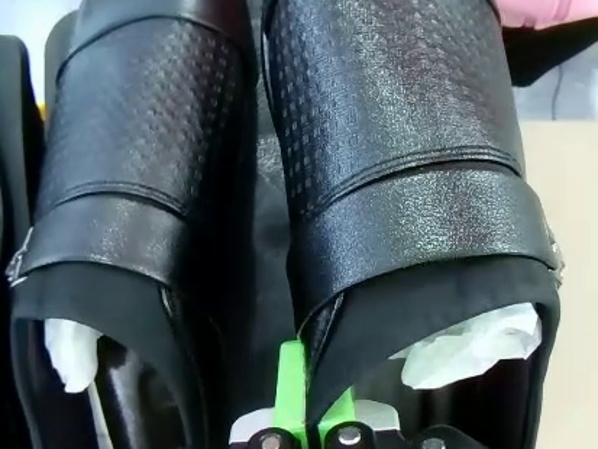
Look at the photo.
[INFO] the shoes at [403, 149] depth from viewpoint: 11.6 centimeters
[INFO] farther object (the surface at [556, 148] | the surface at [116, 220]): The surface at [556, 148]
[INFO] est. distance the surface at [556, 148] to the shoes at [403, 149]: 25.2 centimeters
[INFO] straight-line distance the surface at [107, 158] to the surface at [10, 26]: 167.4 centimeters
[INFO] dist the surface at [116, 220] to the surface at [164, 238]: 1.5 centimeters
[INFO] camera-to-surface at [164, 238] distance: 14.9 centimeters
[INFO] the surface at [107, 158] vs the surface at [10, 26] farther: The surface at [10, 26]
[INFO] lens-to-surface at [361, 212] distance: 11.3 centimeters
